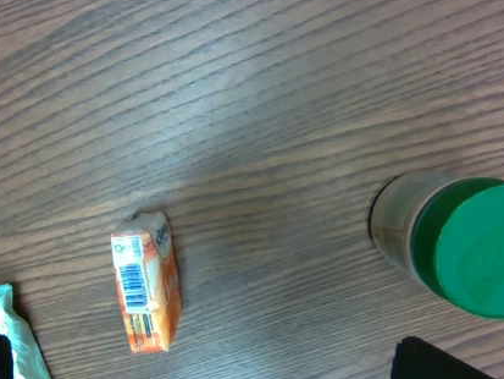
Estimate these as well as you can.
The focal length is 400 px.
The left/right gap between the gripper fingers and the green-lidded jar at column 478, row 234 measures 0.126 m right.
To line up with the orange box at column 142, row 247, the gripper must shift left.
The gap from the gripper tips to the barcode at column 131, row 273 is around 0.133 m.
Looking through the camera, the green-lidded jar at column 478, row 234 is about 0.182 m away.
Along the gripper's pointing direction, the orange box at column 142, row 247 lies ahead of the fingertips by 0.119 m.
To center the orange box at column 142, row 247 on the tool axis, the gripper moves 0.036 m left and 0.039 m down.
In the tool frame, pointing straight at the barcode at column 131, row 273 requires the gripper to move down.
